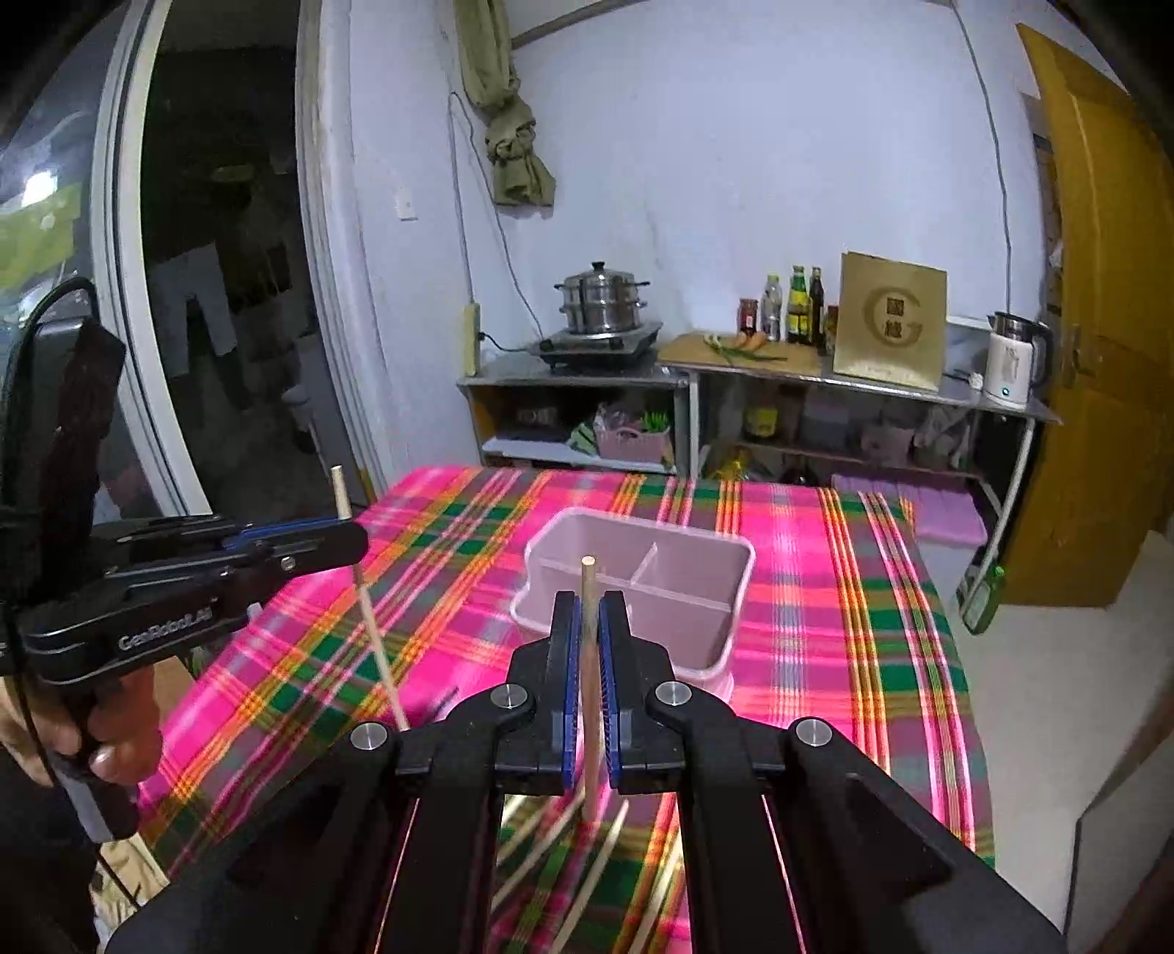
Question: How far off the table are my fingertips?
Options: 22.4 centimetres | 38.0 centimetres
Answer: 22.4 centimetres

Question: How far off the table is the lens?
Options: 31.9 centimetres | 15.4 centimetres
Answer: 31.9 centimetres

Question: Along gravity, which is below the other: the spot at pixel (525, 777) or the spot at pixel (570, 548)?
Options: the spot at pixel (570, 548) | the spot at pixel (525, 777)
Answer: the spot at pixel (570, 548)

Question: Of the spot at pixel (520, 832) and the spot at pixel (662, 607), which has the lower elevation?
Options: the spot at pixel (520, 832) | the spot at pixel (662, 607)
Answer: the spot at pixel (520, 832)

